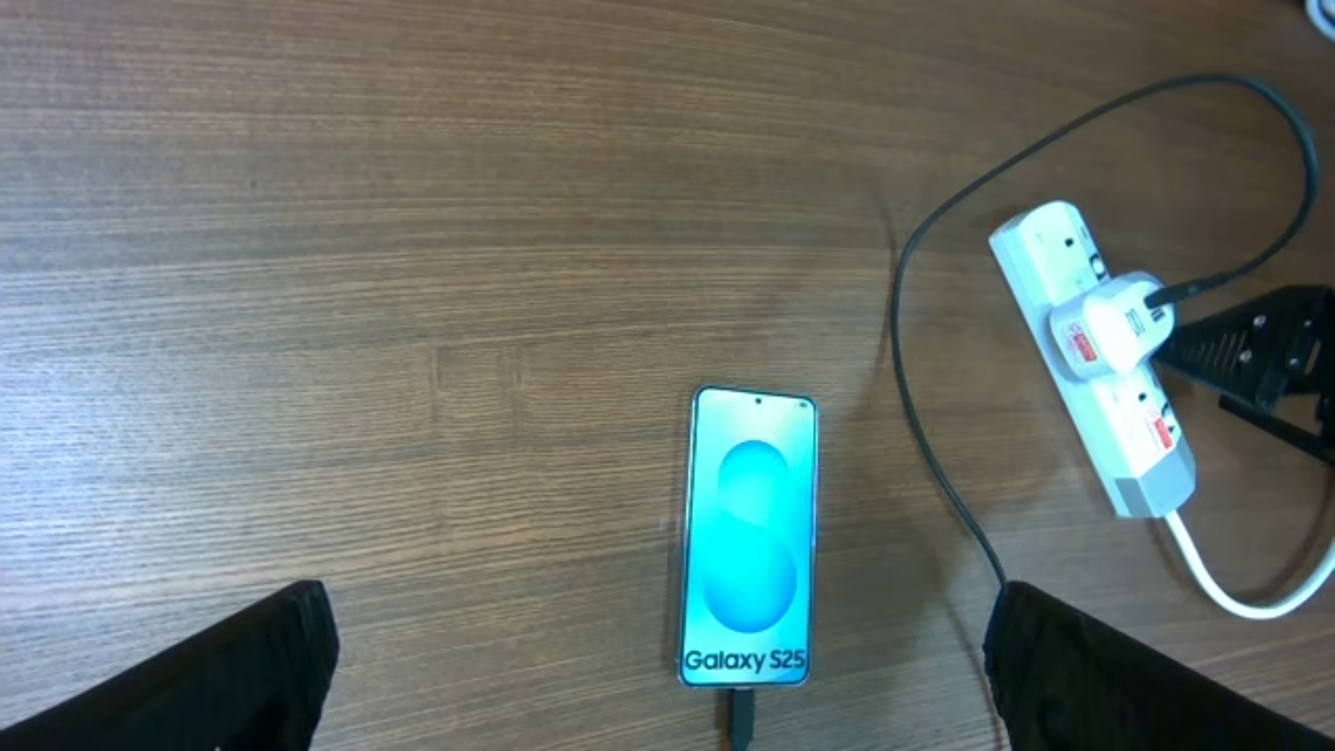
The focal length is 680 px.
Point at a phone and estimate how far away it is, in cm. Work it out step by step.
Location: (747, 580)
Edge pixels: (743, 685), (754, 393)
Size in pixels = √((754 - 743)² + (685 - 393)²) = 292 px
Real size ≈ 14.4 cm
Distance = focal length × real size / size in pixels = 680 × 14.4 / 292 = 33.5 cm
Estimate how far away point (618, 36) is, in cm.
36.6
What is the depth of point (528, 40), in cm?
34.9
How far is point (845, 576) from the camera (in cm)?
36.5
